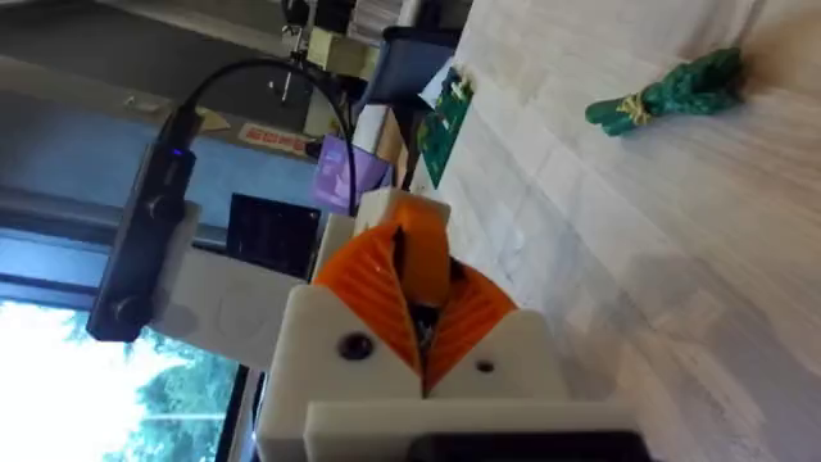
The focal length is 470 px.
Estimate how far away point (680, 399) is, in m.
0.24
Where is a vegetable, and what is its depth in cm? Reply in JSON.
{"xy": [667, 94], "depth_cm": 26.5}
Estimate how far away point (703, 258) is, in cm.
24.9
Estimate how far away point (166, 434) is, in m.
3.77
